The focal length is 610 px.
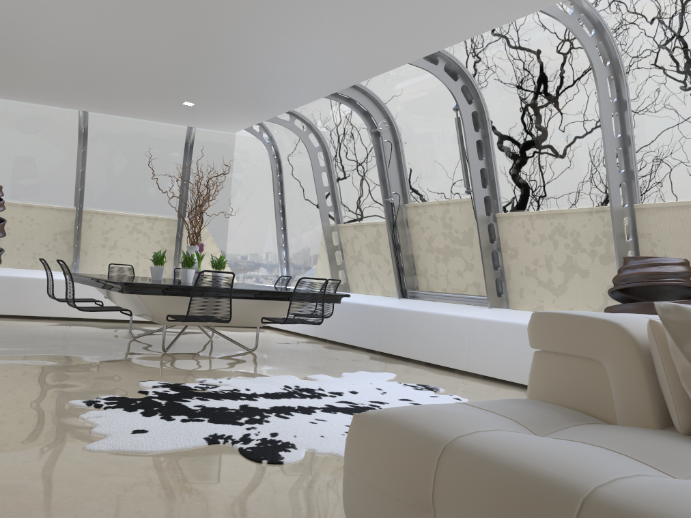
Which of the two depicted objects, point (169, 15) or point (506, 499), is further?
point (169, 15)

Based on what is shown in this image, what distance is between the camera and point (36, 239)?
9300 mm

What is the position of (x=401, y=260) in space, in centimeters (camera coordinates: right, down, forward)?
(71, 2, 775)

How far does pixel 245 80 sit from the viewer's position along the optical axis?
6256mm

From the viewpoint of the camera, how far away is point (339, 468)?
9.65ft

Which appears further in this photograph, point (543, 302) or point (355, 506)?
point (543, 302)

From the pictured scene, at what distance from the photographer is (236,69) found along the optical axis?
19.5 ft

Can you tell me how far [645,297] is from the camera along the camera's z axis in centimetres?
455

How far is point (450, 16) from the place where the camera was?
4449mm

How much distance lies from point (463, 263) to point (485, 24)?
10.1 feet

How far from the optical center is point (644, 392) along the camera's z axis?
218cm

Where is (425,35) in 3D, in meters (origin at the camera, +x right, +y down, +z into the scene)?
(0.64, -1.78, 4.82)

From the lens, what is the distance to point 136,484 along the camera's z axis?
253 centimetres

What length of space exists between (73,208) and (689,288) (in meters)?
8.39

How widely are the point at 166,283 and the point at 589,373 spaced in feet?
14.2

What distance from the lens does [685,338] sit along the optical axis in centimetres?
204

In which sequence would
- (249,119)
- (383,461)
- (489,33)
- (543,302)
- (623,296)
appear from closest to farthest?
(383,461) → (623,296) → (489,33) → (543,302) → (249,119)

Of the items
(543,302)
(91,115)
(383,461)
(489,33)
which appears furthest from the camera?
(91,115)

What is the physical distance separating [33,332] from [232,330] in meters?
2.88

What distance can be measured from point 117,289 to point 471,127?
3.85 metres

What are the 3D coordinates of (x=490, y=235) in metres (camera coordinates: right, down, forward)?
(1.57, -0.25, 6.57)

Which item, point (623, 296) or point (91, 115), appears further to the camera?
point (91, 115)

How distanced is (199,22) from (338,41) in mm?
1135
